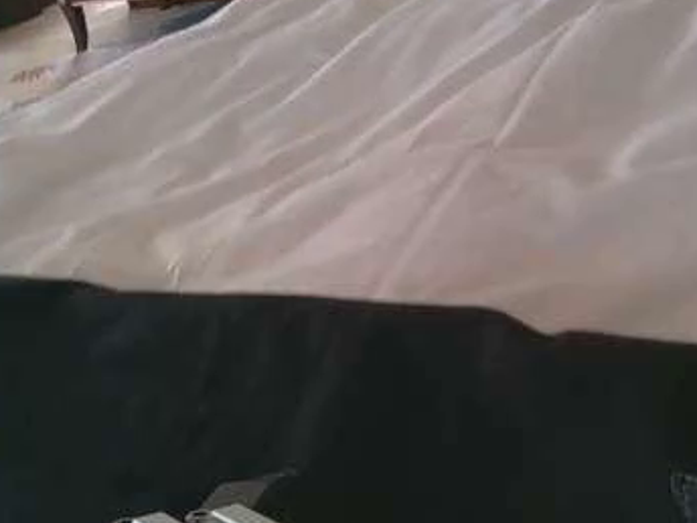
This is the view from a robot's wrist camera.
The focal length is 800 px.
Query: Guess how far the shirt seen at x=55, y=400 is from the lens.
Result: 344 millimeters.
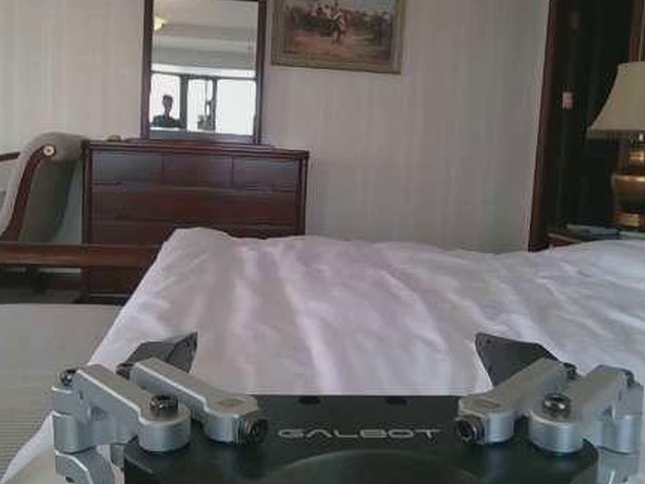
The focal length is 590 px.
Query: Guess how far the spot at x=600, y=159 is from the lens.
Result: 3641 millimeters.
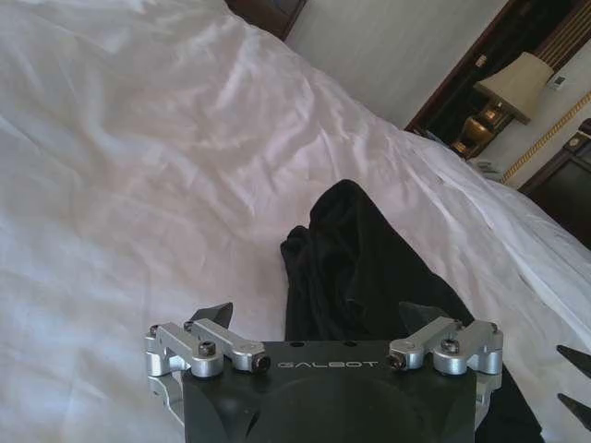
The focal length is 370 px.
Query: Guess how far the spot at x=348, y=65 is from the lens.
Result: 3414 millimeters.
